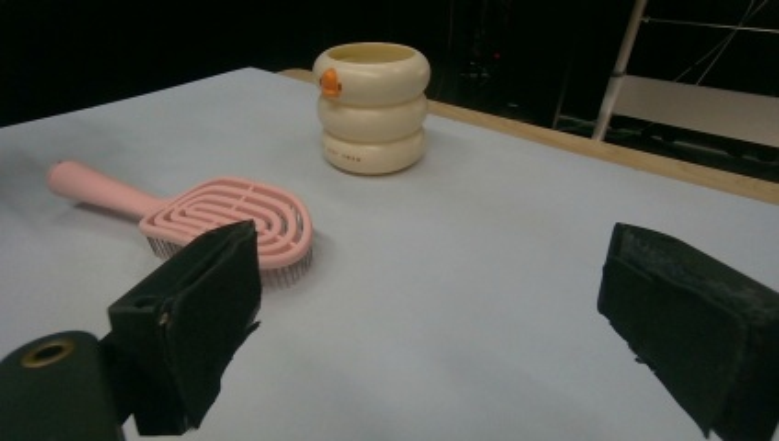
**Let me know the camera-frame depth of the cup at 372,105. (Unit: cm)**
approximately 32.4 centimeters

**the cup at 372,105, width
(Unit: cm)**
approximately 9.3 centimeters

